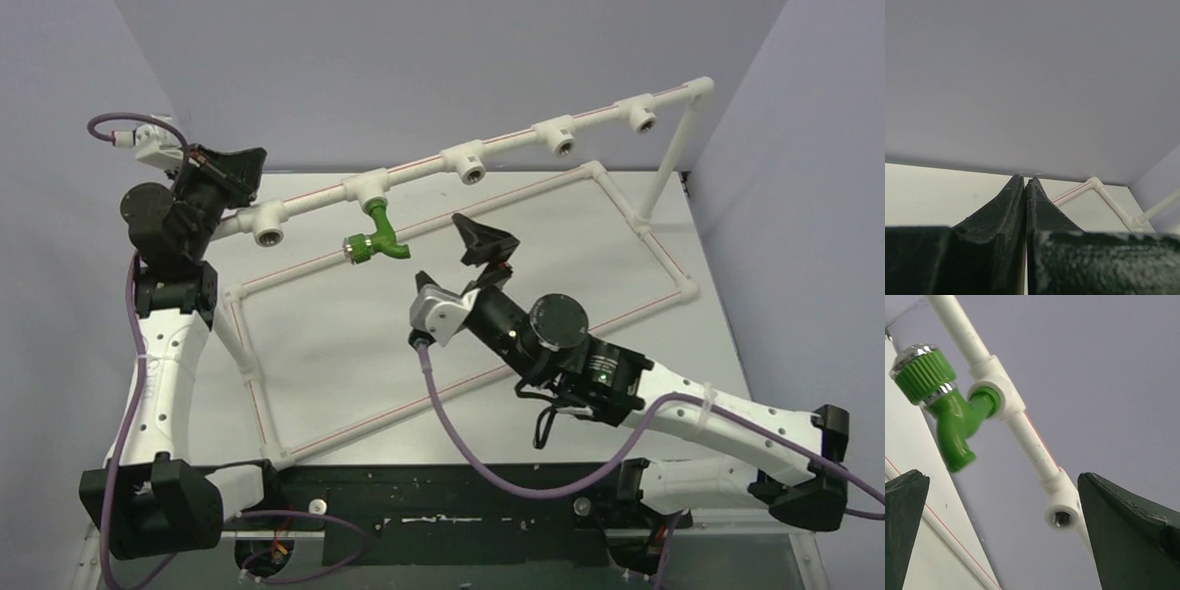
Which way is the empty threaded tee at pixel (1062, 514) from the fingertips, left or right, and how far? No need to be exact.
Right 62 millimetres.
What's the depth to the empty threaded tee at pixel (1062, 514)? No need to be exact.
287 millimetres.
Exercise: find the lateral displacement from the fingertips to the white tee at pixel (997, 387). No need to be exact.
Left 6 millimetres.
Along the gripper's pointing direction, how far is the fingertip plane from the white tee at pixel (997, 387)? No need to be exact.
103 millimetres.
